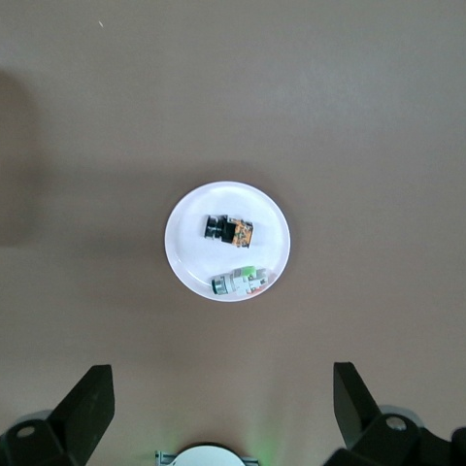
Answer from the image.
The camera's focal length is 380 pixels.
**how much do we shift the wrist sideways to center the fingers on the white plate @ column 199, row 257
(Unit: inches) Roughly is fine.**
2 inches to the left.

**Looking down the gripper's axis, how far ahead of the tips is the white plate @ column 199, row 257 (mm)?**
412 millimeters.

